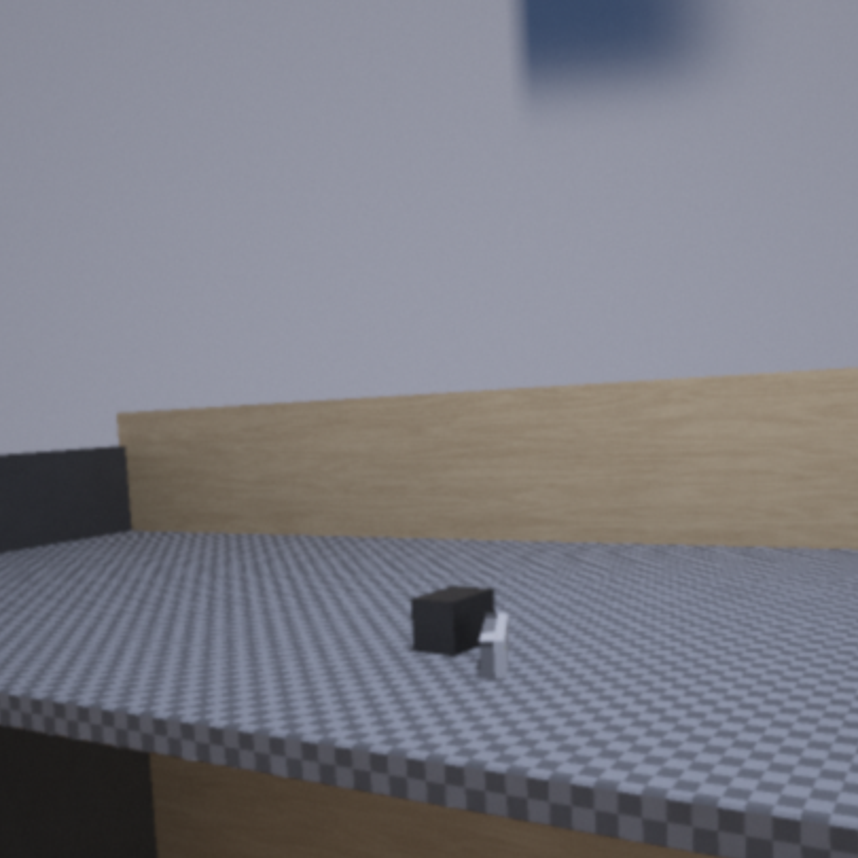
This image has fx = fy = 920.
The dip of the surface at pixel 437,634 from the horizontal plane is 90 degrees.
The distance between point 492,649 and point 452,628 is 7.8 cm.
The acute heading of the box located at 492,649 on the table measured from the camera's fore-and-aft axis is 7 degrees.
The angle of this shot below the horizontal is 1 degree.
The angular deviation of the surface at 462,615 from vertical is 0 degrees.
